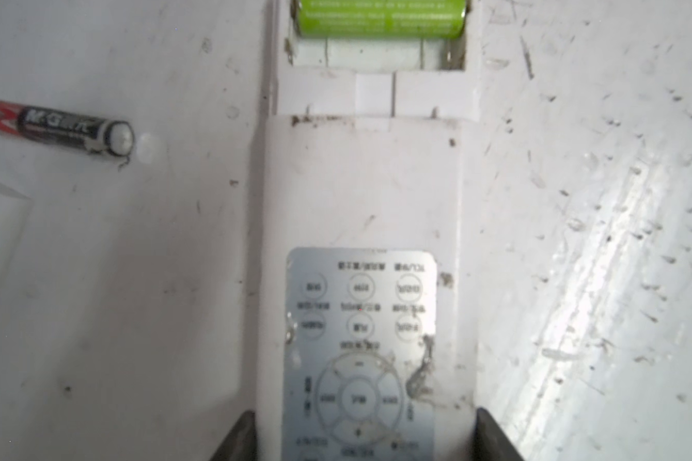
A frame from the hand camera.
From the camera's view, is it untrue that the white remote control is not to the right of the black battery at (57, 128)? Yes.
Picture this frame reflected across its vertical center line. On which side of the white remote control, left or right, does the black battery at (57, 128) land? Right.
